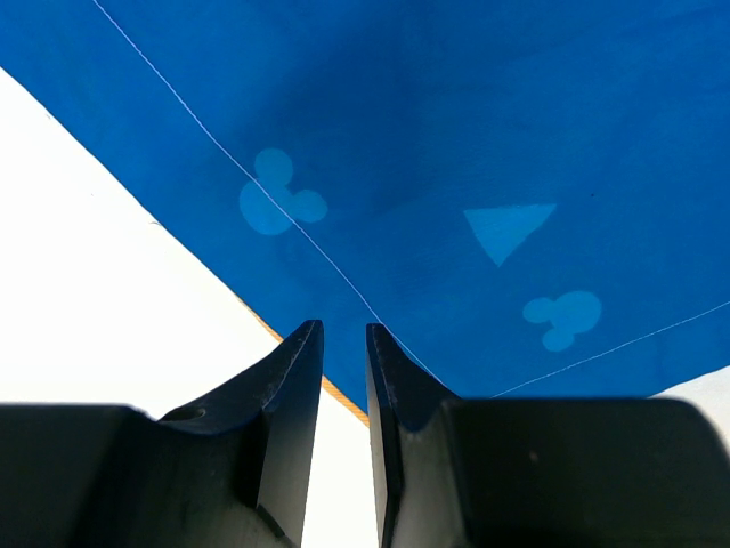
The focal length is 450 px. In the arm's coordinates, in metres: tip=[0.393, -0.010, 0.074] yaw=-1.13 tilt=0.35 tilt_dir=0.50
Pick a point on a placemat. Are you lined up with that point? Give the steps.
Placemat: at (456, 137)
Where the gripper would land: (350, 260)
Gap right in the picture ≈ 0.039 m
Gap up in the picture ≈ 0.053 m
Picture right, in the arm's axes = (cos(yaw), sin(yaw)) = (cos(-1.13), sin(-1.13)) = (0.427, -0.904)
Picture up, in the arm's axes = (-sin(yaw), cos(yaw)) = (0.904, 0.427)
Move = gap right * picture right + gap up * picture up = 0.039 * (0.427, -0.904) + 0.053 * (0.904, 0.427) = (0.065, -0.013) m
Target = tip + move = (0.393, -0.010) + (0.065, -0.013) = (0.458, -0.023) m
Length of the move = sqrt(0.065^2 + (-0.013)^2) = 0.066 m
Lined up (within 0.02 m)? 0.066 >= 0.02, so no
